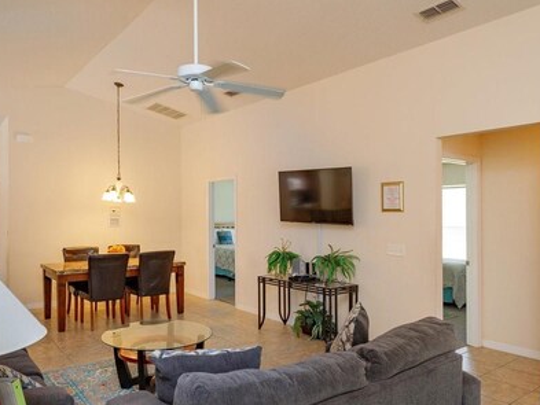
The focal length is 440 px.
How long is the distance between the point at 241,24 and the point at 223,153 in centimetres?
288

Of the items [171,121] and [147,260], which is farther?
[171,121]

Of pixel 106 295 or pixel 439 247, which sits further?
pixel 106 295

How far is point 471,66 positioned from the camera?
4.11 m

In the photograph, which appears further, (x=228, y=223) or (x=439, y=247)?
(x=228, y=223)

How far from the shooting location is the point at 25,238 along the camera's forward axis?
6.53 metres

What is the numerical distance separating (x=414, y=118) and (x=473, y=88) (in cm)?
62

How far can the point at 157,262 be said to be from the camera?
5.80 metres

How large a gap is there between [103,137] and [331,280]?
4627mm

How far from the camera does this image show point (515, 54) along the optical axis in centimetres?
382

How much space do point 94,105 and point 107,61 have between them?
5.47ft

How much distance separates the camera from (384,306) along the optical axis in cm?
477

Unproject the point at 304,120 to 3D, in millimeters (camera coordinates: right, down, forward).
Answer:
(427, -1040, 5759)

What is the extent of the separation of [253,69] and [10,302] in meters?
4.52

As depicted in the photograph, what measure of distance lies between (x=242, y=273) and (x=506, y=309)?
3463mm

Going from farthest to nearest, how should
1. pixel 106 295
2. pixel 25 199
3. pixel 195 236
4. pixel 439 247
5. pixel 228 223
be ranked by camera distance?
pixel 228 223 > pixel 195 236 > pixel 25 199 > pixel 106 295 > pixel 439 247

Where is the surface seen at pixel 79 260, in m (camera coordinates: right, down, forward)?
(-2.85, 0.86, 6.34)

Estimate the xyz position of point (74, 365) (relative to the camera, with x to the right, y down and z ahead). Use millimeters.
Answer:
(-1882, 1577, 4010)

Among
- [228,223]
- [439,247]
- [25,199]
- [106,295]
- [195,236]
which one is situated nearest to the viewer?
[439,247]

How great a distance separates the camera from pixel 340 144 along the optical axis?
531 centimetres

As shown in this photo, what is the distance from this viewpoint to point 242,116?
672 cm

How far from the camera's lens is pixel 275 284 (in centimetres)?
570

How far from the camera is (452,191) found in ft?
24.9
